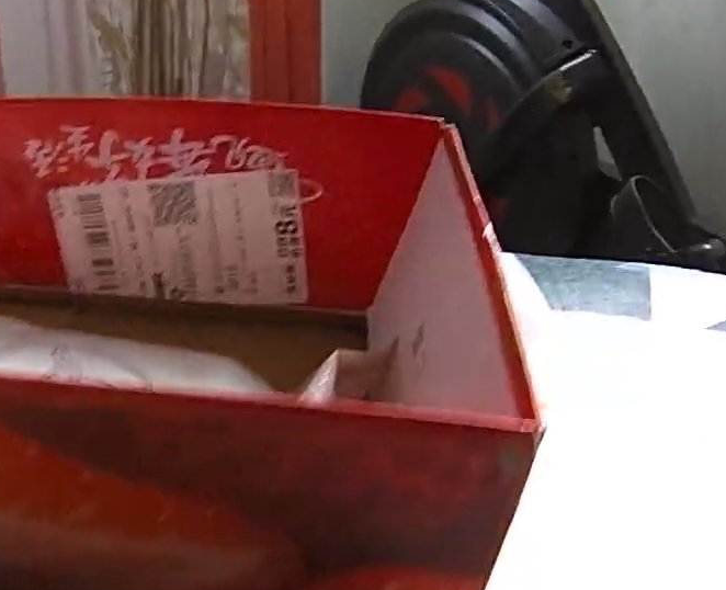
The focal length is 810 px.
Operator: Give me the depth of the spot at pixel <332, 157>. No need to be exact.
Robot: 41 centimeters.
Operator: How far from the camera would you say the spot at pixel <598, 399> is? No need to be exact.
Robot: 44 centimeters.
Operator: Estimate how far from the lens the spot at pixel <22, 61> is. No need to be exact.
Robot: 79 centimeters.
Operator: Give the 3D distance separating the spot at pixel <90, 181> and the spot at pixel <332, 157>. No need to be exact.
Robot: 13 centimeters.
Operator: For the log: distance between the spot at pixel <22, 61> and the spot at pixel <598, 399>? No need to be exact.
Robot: 66 centimeters.
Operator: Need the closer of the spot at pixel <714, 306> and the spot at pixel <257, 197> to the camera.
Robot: The spot at pixel <257, 197>.
